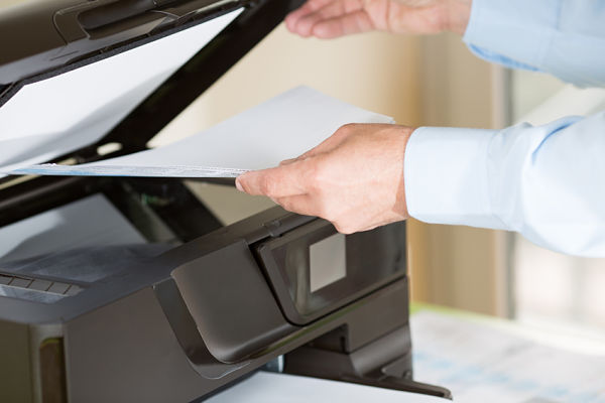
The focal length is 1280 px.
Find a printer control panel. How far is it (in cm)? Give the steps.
Location: (329, 267)
Edges: (268, 277), (401, 253)
Size in pixels = √((401 − 268)² + (277 − 253)²) = 135 px
Actual size ≈ 12.0 cm
Distance from the camera = focal length × actual size ÷ size in pixels = 1280 × 12.0 ÷ 135 = 113.8 cm
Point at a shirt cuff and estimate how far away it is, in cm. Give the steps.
Location: (450, 176)
Edges: (430, 127), (468, 225)
Size in pixels = √((468 − 430)² + (225 − 127)²) = 105 px
Actual size ≈ 8.5 cm
Distance from the camera = focal length × actual size ÷ size in pixels = 1280 × 8.5 ÷ 105 = 103.6 cm
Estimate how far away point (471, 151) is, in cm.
103.2
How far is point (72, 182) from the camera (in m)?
1.29
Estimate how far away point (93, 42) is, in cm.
100.9
